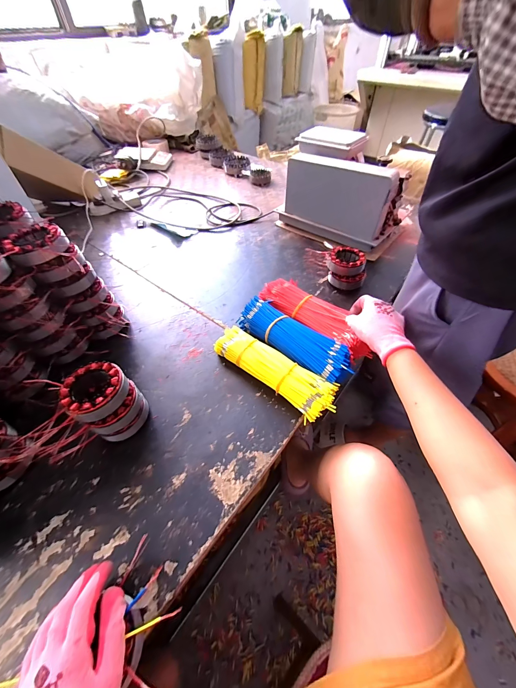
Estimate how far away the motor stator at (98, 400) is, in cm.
41.1
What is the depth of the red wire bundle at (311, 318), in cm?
57.5
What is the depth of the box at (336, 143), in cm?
77.1
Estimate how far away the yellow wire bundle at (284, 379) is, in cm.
50.8
